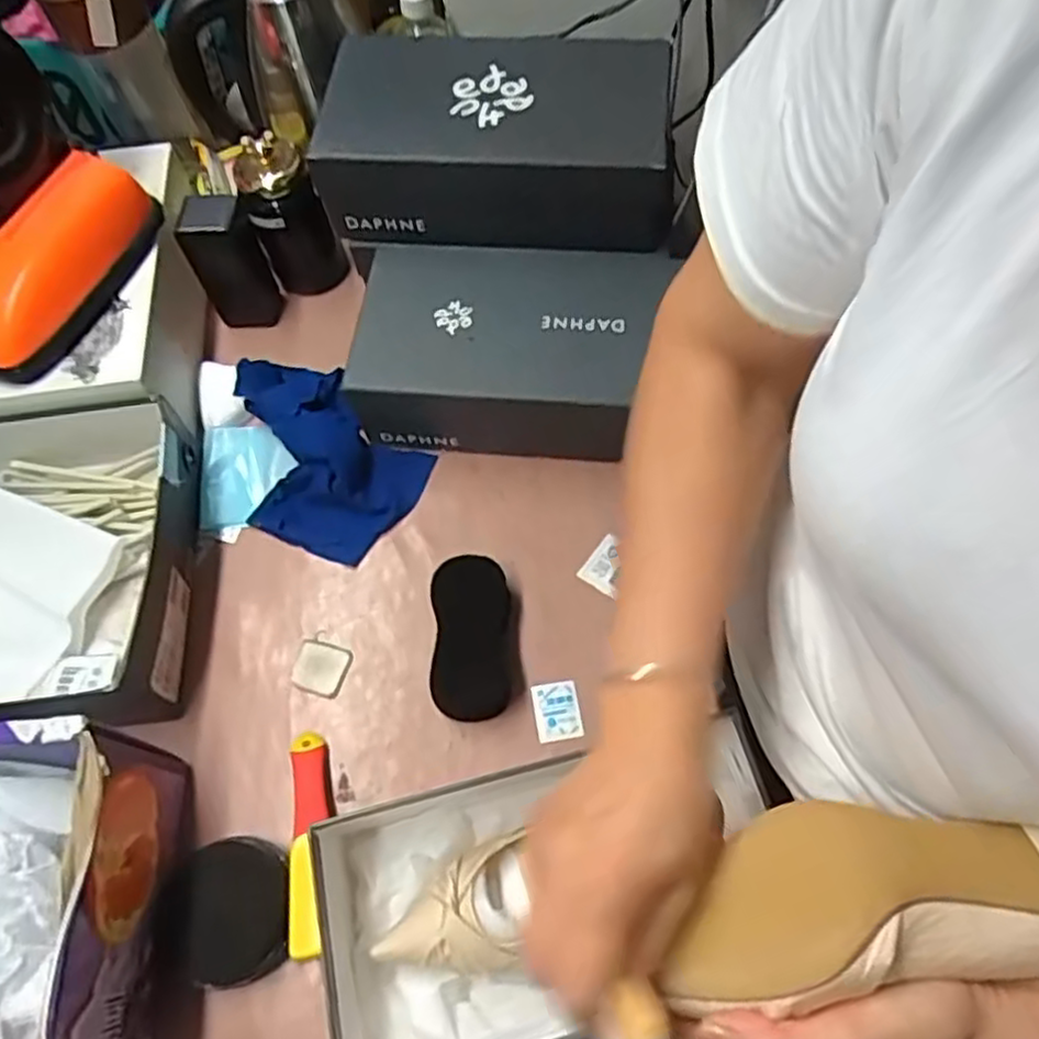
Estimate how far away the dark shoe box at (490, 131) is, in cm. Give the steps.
Edges: (310, 142), (670, 149)
True size ≈ 32.7 cm
Size in pixels = √((670 − 310)² + (149 − 142)²) = 360 px
Focal length ≈ 760 px
Depth = focal length × true size ÷ size in pixels = 760 × 32.7 ÷ 360 = 69.0 cm
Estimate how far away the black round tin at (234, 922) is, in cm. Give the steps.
Edges: (227, 837), (226, 989)
True size ≈ 10.7 cm
Size in pixels = √((227 − 226)² + (989 − 837)²) = 152 px
Depth = focal length × true size ÷ size in pixels = 760 × 10.7 ÷ 152 = 53.5 cm
